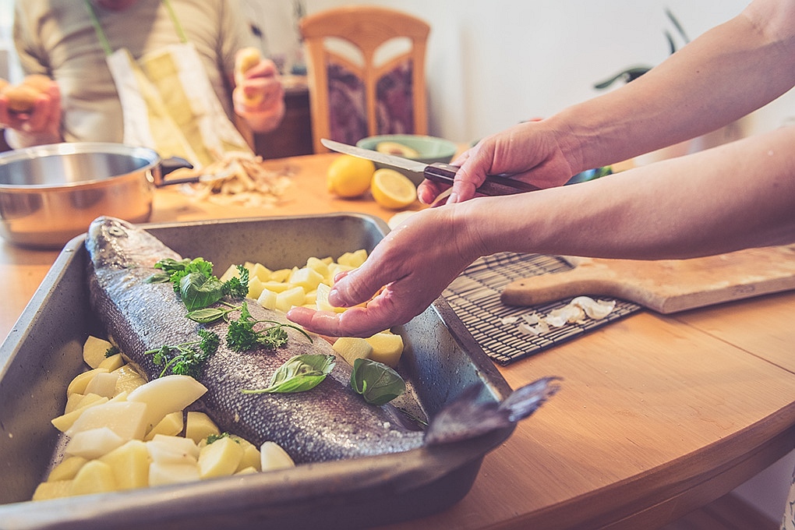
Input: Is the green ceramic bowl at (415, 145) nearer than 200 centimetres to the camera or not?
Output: Yes
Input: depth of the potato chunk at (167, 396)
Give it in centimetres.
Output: 61.7 centimetres
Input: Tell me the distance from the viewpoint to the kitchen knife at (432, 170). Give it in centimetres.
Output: 76.1 centimetres
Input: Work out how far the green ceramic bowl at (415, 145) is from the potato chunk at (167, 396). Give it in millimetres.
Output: 784 millimetres
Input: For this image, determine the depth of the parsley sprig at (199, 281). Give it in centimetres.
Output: 71.7 centimetres
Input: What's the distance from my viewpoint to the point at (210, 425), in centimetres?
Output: 62.1 centimetres
